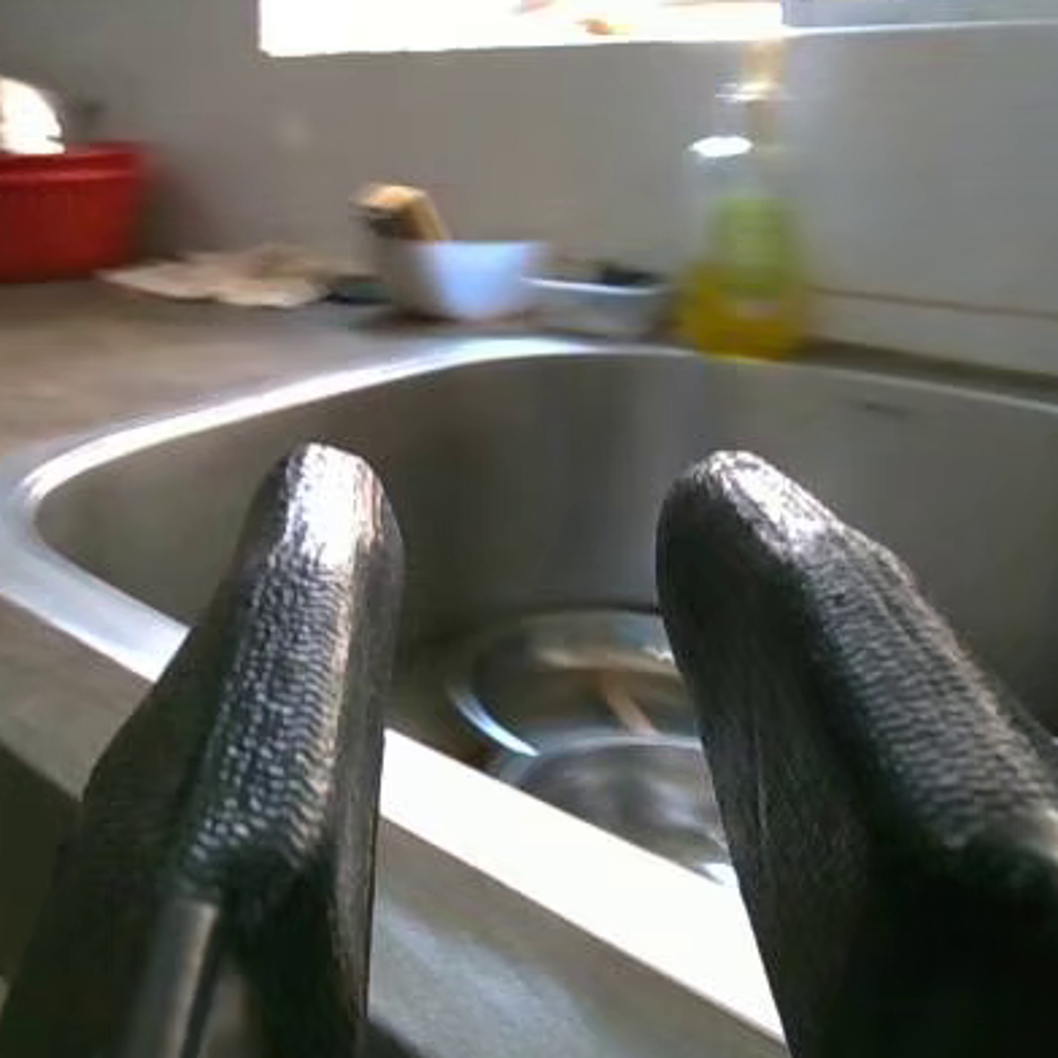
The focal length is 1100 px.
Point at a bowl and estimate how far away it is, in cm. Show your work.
Position in the image: (443, 279)
Edge pixels: (381, 278), (526, 281)
Apparent size = sqrt((526 - 381)^2 + (281 - 278)^2) = 145 px
True size: about 10.3 cm
Depth = focal length * true size / apparent size = 1100 * 10.3 / 145 = 78.1 cm
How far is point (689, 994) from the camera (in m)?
0.17
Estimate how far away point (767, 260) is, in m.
0.64
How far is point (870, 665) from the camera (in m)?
0.07
